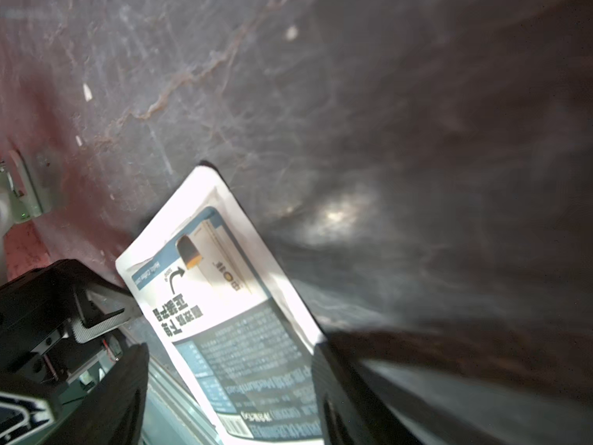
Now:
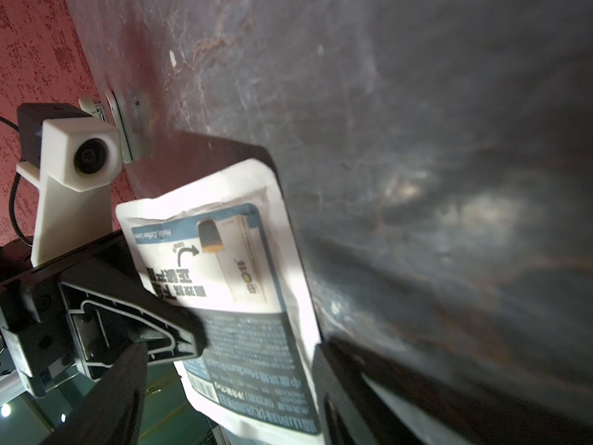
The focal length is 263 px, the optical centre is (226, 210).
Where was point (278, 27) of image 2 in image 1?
[133, 138]
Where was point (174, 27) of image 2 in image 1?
[77, 121]
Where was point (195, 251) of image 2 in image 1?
moved
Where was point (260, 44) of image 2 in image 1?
[128, 143]
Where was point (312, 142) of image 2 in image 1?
[159, 191]
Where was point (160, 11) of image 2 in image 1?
[66, 109]
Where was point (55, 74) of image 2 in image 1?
out of view
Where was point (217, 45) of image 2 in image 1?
[106, 138]
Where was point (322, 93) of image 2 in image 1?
[156, 169]
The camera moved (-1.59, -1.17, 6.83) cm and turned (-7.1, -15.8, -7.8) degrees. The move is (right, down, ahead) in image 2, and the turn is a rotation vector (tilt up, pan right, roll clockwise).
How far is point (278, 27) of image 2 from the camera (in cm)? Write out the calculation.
Same point in image 1: (133, 138)
Lens distortion: small, but non-square pixels can throw off triangulation
Depth by eye ≈ 6.3 cm
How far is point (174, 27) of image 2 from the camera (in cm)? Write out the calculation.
Same point in image 1: (77, 121)
Lens distortion: small, but non-square pixels can throw off triangulation
Depth by eye ≈ 11.3 cm
